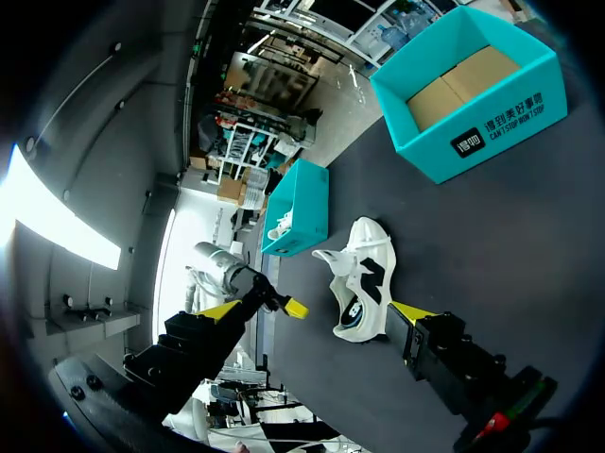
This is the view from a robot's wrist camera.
| more distant of the spot at pixel <324, 396> / the spot at pixel <237, 235> | spot at pixel <237, 235> |
| the spot at pixel <151, 307> range from camera (feet) | 11 |
| measured depth of the spot at pixel <235, 126> (feet) | 10 |
| the spot at pixel <156, 201> observed depth (feet) | 13 |
| dist the spot at pixel <235, 126> to the spot at pixel <156, 201> (feet) | 10 |
